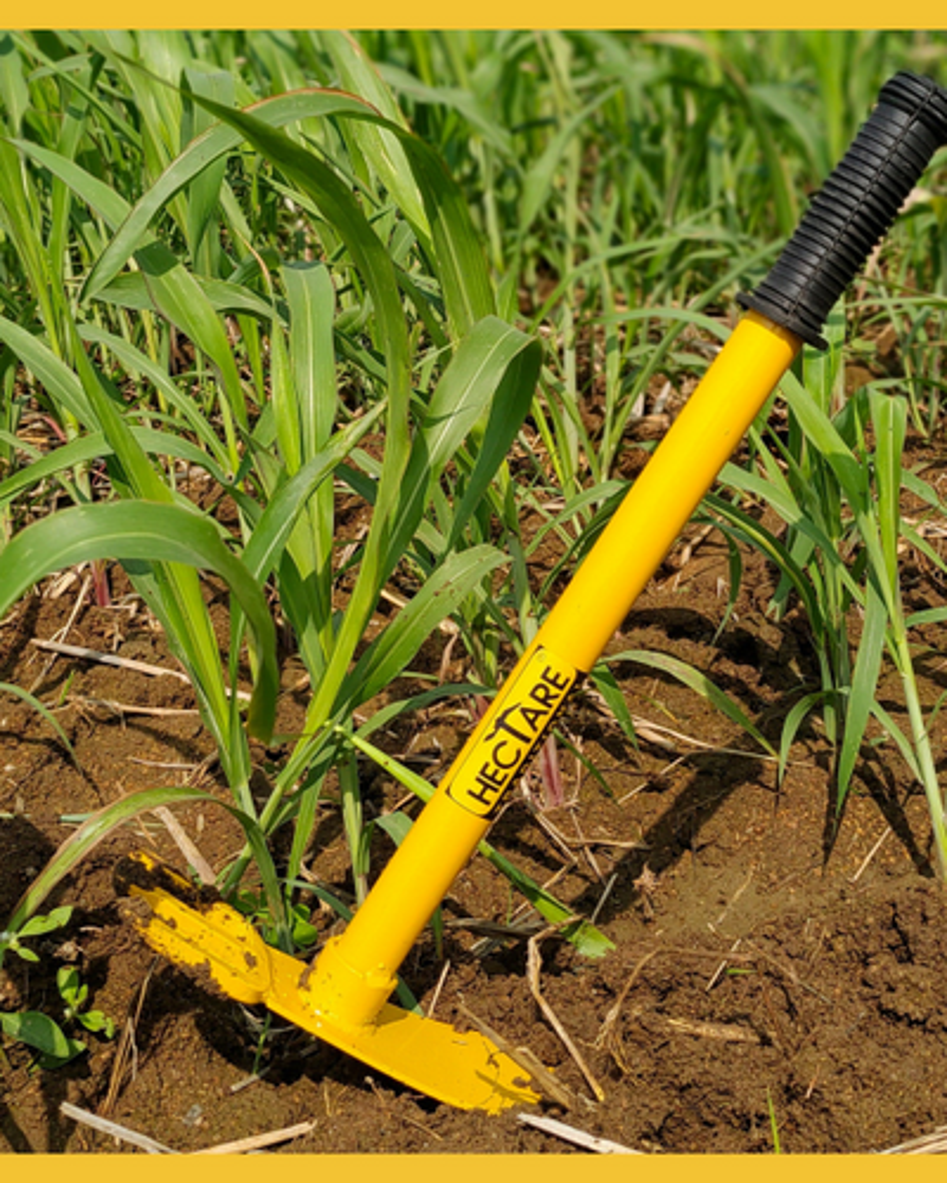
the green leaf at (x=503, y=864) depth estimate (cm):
85.6
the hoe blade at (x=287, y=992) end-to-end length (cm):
19.4
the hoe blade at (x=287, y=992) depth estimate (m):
0.829
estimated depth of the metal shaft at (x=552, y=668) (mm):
802
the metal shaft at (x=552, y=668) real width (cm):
2.3
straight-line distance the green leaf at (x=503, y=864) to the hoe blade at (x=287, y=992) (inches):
4.1
